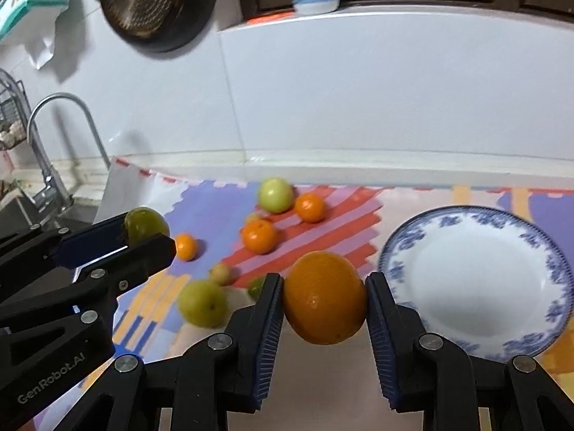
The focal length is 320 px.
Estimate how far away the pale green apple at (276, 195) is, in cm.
41.5
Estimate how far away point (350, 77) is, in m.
0.379
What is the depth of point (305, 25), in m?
0.350
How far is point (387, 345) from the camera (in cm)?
7.5
